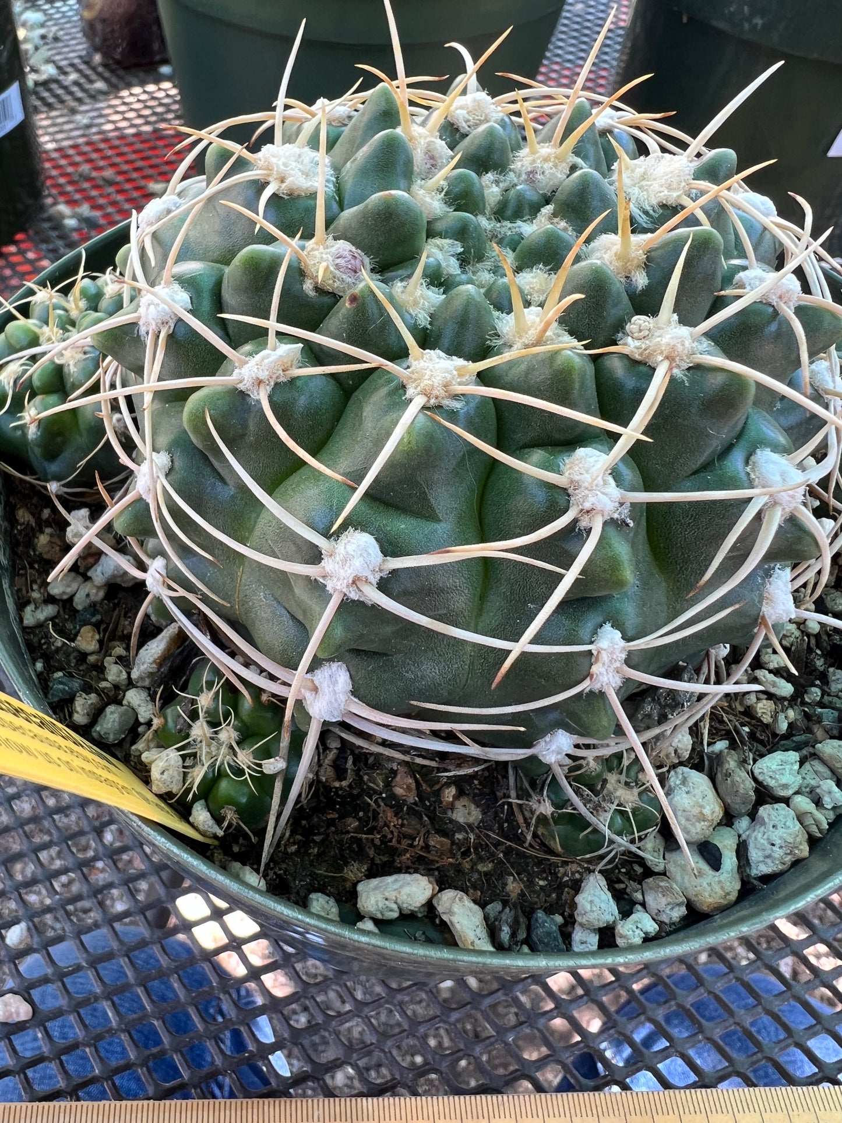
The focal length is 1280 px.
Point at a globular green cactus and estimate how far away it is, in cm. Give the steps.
Position in the image: (219, 753)
Endpoints: (192, 673), (250, 832)
Size in pixels = sqrt((250 - 192)^2 + (832 - 673)^2) = 169 px
Physical size ≈ 3.2 cm
Depth = focal length * physical size / size in pixels = 1280 * 3.2 / 169 = 24.2 cm
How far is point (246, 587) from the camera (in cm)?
21.6
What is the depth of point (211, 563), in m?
0.223
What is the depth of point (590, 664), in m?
0.202
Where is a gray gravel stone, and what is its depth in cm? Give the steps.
Position in the image: (707, 877)
Endpoints: (693, 907), (730, 828)
Size in pixels = sqrt((730 - 693)^2 + (907 - 828)^2) = 87 px
Physical size ≈ 1.6 cm
Depth = focal length * physical size / size in pixels = 1280 * 1.6 / 87 = 23.5 cm
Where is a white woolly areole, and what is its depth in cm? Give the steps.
Position in the image: (529, 330)
Endpoints: (495, 326), (571, 336)
Size in pixels = sqrt((571 - 495)^2 + (336 - 326)^2) = 77 px
Physical size ≈ 1.2 cm
Depth = focal length * physical size / size in pixels = 1280 * 1.2 / 77 = 19.9 cm
